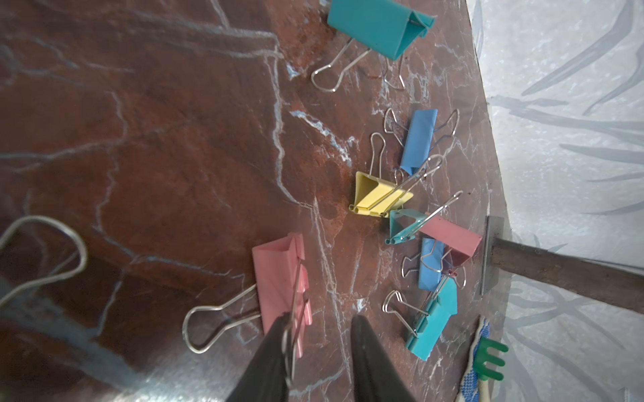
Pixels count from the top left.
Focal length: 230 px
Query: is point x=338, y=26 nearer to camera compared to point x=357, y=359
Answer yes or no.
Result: No.
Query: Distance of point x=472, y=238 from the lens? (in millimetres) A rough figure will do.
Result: 202 mm.
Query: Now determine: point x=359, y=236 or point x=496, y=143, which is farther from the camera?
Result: Point x=496, y=143 lies farther out.
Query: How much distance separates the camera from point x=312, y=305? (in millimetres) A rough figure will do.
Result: Somewhere near 140 mm.
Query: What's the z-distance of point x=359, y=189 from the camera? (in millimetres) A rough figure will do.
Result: Estimated at 151 mm.
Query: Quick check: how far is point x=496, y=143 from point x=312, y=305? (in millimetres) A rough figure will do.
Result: Estimated: 532 mm.
